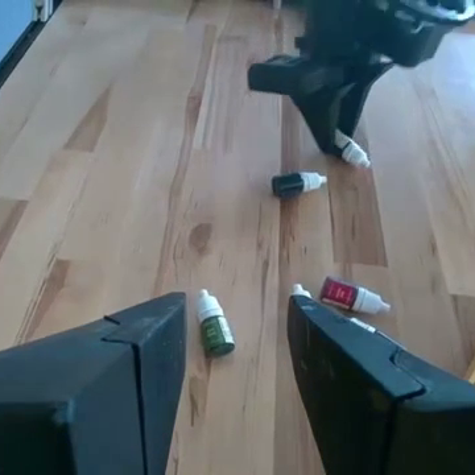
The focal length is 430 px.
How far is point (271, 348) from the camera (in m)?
0.299
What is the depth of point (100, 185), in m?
0.388
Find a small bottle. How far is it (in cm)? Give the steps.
Location: (218, 342)
Edge pixels: (203, 289), (222, 355)
Apparent size = √((222 - 203)² + (355 - 289)²) = 69 px
Real size ≈ 5.1 cm
Depth = focal length · real size / apparent size = 430 · 5.1 / 69 = 31.8 cm
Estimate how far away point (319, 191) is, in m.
0.391
